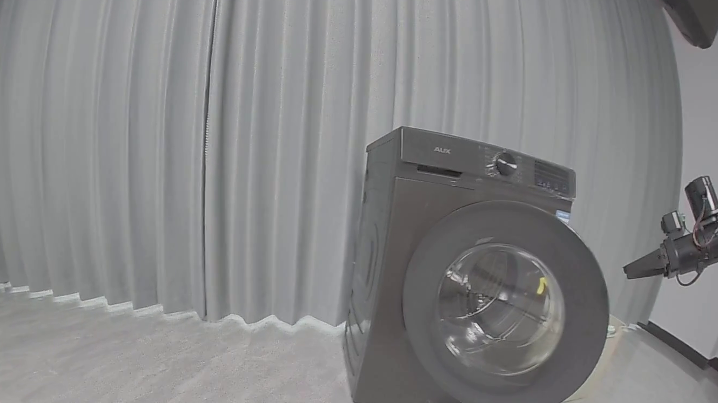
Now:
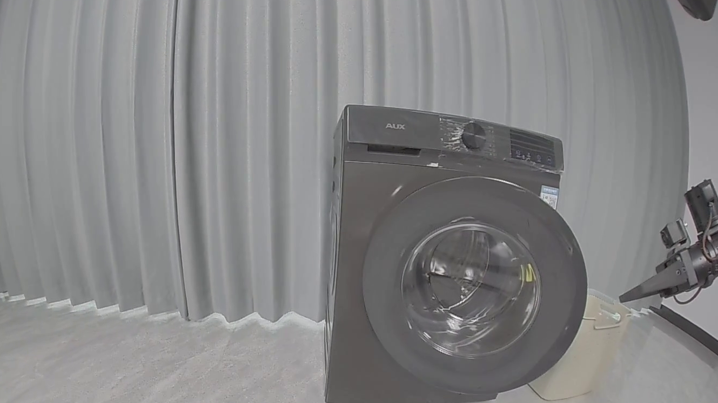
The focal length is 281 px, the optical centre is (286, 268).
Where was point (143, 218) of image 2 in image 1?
[167, 215]
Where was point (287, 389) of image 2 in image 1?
[314, 390]
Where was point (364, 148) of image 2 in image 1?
[415, 168]
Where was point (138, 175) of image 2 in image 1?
[165, 171]
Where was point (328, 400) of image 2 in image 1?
[356, 400]
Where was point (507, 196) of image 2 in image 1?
[528, 218]
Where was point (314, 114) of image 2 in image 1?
[346, 126]
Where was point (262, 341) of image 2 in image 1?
[282, 343]
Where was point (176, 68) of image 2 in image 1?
[213, 68]
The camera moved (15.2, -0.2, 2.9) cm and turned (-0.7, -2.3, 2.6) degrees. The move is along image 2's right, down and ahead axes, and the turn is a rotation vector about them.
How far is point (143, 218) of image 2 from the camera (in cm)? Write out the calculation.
Same point in image 1: (167, 215)
Lens distortion: too large to triangulate
Depth: about 117.9 cm
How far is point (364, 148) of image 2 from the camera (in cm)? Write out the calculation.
Same point in image 1: (415, 168)
Lens distortion: too large to triangulate
Depth: about 57.4 cm
